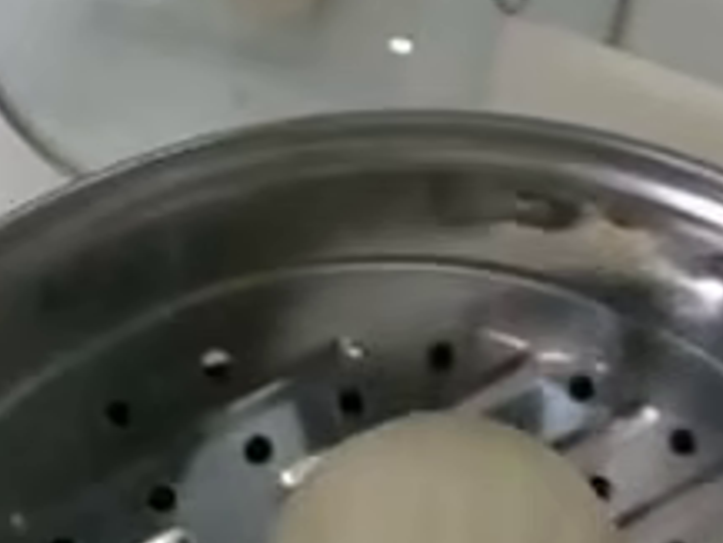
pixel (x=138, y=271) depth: 23 cm.
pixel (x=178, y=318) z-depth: 26 cm.
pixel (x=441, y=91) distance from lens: 44 cm.
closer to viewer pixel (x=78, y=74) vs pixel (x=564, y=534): Pixel (x=564, y=534).
